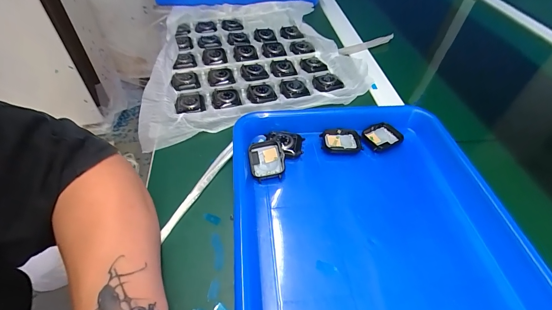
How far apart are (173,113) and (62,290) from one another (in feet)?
2.97

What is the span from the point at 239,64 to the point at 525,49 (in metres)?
1.50

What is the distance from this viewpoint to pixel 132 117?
4.802 ft

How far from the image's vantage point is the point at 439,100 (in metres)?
1.41

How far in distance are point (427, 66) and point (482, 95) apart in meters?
0.82

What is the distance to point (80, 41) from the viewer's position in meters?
1.21

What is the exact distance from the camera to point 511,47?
1.25 m

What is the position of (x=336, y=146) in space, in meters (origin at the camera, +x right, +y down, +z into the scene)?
(0.072, -0.010, 0.342)

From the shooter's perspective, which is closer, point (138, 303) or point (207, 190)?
point (138, 303)

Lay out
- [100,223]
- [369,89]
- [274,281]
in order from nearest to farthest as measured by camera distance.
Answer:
[100,223]
[274,281]
[369,89]

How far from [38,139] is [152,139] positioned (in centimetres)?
12.4

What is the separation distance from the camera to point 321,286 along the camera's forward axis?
24.2 centimetres

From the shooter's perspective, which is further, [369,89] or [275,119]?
[369,89]

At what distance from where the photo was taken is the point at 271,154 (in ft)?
1.08

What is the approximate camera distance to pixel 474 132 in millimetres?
1838

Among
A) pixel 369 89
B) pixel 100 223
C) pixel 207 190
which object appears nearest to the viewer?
pixel 100 223

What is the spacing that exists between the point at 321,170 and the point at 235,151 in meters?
0.10

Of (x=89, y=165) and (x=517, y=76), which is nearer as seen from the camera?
(x=89, y=165)

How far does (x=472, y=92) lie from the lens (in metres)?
1.46

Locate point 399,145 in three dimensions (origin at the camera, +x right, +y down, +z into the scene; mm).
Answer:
(151, -12, 349)

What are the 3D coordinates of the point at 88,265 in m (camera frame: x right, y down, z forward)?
(-0.124, 0.073, 0.188)

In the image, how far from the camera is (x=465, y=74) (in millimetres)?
1295

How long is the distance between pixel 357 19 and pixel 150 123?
1.818 ft
